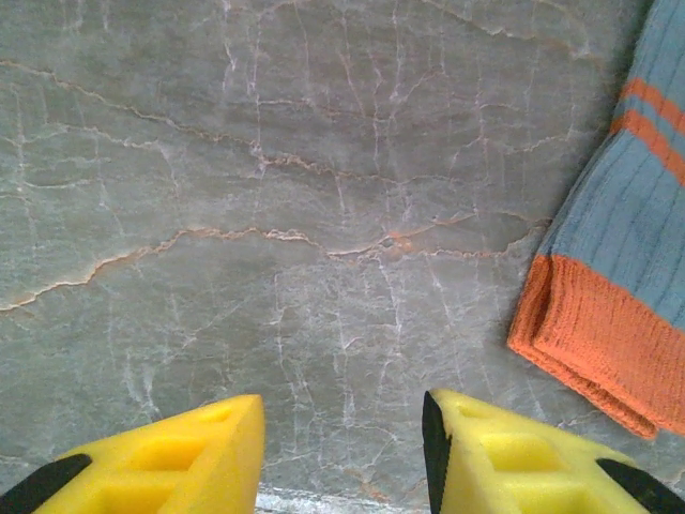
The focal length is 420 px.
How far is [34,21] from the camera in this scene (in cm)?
13.6

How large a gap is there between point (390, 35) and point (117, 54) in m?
0.099

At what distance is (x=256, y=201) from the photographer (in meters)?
0.147

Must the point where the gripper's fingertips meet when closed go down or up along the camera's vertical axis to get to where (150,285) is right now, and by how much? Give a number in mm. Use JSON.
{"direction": "up", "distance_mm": 26}

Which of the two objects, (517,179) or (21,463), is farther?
(517,179)

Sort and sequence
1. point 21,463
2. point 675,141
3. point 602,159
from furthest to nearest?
point 675,141 > point 602,159 > point 21,463

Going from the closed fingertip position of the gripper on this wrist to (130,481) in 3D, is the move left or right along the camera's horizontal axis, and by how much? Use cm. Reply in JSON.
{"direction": "left", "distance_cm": 3.1}

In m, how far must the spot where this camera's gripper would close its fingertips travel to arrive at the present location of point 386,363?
0.063

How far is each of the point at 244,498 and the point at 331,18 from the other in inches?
6.25

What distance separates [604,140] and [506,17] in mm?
66

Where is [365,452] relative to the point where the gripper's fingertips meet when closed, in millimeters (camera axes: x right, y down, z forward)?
(9, 35, 56)

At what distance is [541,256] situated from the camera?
16.9 cm

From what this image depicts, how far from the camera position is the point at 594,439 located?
0.561 feet

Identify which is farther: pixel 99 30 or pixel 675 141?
pixel 675 141

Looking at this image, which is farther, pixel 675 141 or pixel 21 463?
pixel 675 141

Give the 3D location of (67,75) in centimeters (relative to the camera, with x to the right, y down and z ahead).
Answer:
(-8.8, -6.0, 13.7)

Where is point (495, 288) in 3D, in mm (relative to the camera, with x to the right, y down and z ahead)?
(62, 12, 166)

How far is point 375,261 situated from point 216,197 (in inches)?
2.39

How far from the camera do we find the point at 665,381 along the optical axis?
0.165m

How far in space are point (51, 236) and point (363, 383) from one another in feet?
0.375

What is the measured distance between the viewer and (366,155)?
158mm

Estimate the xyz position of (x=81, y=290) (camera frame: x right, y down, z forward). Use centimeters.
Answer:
(-8.1, 1.0, 13.3)

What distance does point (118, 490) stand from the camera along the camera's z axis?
60mm

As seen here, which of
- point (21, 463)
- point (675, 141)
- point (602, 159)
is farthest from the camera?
point (675, 141)

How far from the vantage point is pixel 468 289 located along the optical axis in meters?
0.163

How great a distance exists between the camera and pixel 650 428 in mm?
164

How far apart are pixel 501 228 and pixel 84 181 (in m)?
0.152
